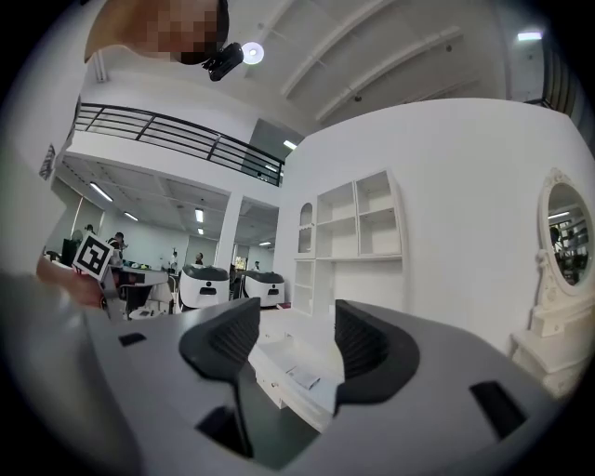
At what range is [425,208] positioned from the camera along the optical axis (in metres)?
0.815

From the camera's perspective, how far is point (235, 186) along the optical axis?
7.833 ft

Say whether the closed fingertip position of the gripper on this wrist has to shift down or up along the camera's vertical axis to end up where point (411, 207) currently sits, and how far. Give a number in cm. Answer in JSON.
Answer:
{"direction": "up", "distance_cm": 24.5}

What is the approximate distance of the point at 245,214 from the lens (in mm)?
3632

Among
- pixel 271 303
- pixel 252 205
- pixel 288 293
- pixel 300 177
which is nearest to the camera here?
pixel 271 303

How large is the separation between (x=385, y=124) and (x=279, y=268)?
250.1cm

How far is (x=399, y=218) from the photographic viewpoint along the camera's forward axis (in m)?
0.767

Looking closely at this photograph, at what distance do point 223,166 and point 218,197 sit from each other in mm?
981

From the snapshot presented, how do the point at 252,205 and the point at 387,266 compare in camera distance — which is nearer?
the point at 387,266

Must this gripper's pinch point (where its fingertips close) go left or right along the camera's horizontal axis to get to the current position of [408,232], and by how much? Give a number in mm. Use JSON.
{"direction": "right", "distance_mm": 852}

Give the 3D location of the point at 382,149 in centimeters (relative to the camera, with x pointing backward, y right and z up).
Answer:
(-117.5, 88.0, 84.9)

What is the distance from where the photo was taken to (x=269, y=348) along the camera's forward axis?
677mm

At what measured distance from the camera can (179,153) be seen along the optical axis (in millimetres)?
1823

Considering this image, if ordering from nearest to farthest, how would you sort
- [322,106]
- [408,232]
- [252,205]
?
[408,232]
[252,205]
[322,106]

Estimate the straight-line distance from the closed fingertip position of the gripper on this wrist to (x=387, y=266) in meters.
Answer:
1.152

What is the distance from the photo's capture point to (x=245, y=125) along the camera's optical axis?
305.0cm

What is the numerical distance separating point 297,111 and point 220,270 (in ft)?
17.361

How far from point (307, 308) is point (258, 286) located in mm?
655

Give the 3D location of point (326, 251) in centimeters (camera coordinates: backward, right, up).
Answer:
(-134.3, 29.9, -18.5)

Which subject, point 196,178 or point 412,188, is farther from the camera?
point 196,178

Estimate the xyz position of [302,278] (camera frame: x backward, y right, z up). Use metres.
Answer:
(-1.434, 0.068, -0.484)

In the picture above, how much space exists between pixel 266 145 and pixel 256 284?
15.162 feet

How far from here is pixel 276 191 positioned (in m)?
2.878

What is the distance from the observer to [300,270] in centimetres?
143.3

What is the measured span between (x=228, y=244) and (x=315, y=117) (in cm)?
540.3

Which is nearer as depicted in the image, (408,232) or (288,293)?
(408,232)

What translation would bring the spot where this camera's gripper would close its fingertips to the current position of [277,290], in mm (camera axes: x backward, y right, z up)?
(-1657, -239, -713)
